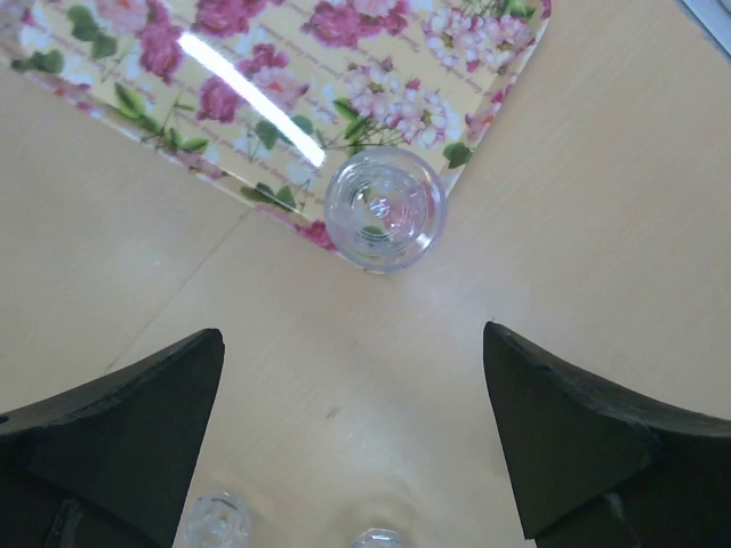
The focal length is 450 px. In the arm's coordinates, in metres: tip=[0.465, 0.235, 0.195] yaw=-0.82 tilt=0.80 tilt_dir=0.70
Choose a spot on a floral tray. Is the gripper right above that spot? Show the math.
Floral tray: pixel (257, 94)
Spot straight below the gripper: (349, 288)
Offset right in the image ≈ -0.058 m
Offset up in the image ≈ 0.128 m
Image right, in the arm's axes = (cos(yaw), sin(yaw)) = (cos(-0.82), sin(-0.82)) = (0.682, -0.731)
Image up, in the arm's axes = (-sin(yaw), cos(yaw)) = (0.731, 0.682)
Move = offset right × image right + offset up × image up = -0.058 × (0.682, -0.731) + 0.128 × (0.731, 0.682) = (0.054, 0.130) m
New position = tip + move = (0.465, 0.235) + (0.054, 0.130) = (0.519, 0.365) m
Length of the move = √(0.054² + 0.130²) = 0.141 m
Lined up (within 0.02 m)? 0.141 ≥ 0.02, so no
